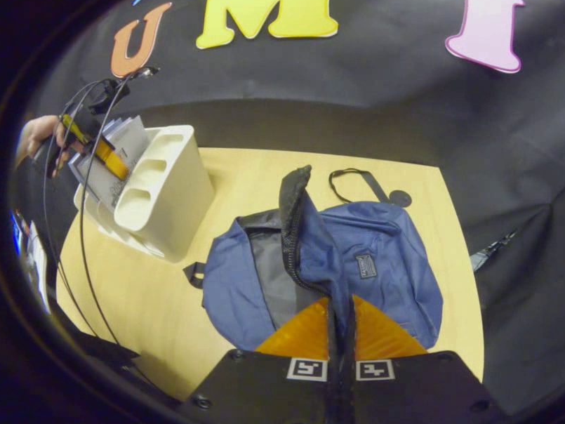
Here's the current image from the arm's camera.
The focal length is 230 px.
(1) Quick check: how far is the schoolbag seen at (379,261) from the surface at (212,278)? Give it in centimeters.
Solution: About 28.8 cm, straight-line.
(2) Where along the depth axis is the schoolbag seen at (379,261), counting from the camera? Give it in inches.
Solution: I'd say 13.7 in.
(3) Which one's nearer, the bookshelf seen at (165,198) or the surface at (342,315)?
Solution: the surface at (342,315)
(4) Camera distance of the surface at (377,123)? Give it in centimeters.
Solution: Somewhere near 46.0 cm.
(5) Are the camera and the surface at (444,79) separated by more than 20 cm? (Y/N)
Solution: Y
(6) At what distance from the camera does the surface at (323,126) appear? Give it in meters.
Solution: The depth is 0.513 m.
